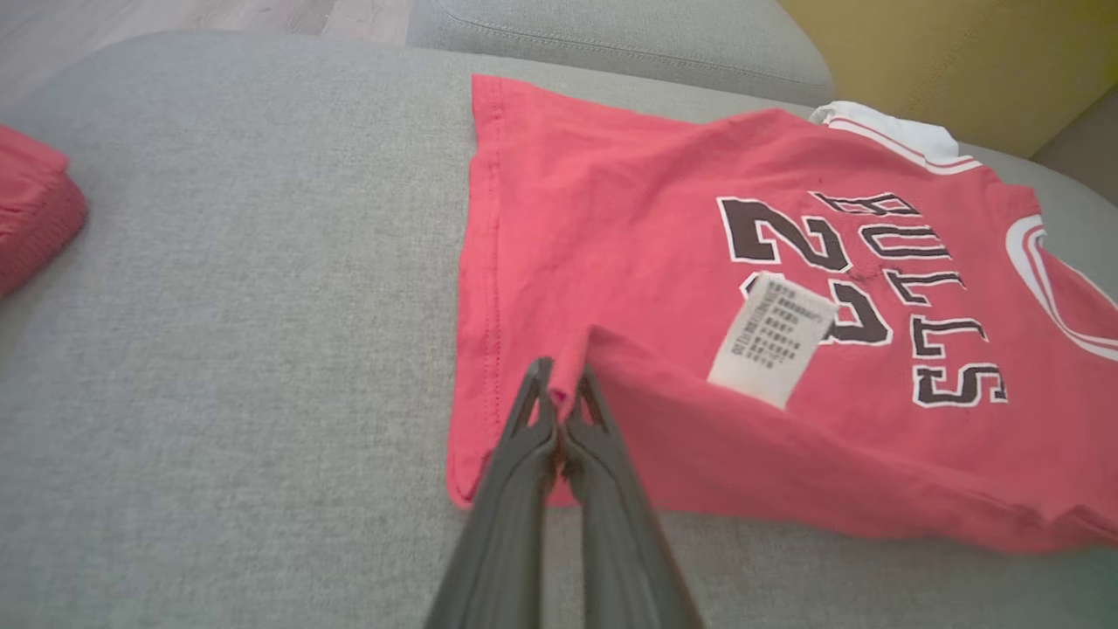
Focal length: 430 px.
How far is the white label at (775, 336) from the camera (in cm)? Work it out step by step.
Actual size: about 3.3 cm
Edge pixels: (746, 394), (801, 286)
Apparent size = sqrt((801 - 746)^2 + (394 - 286)^2) = 121 px
Distance from the camera = focal length * actual size / apparent size = 430 * 3.3 / 121 = 11.7 cm
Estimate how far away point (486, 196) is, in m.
0.216
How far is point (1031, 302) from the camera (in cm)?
25.7
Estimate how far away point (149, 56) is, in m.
0.265
